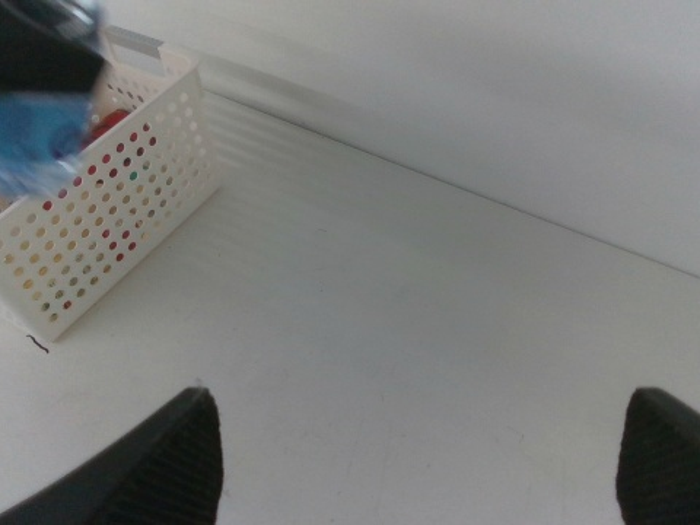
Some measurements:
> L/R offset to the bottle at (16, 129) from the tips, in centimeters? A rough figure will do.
left by 19
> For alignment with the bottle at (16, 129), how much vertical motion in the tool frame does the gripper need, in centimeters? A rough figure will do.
up by 2
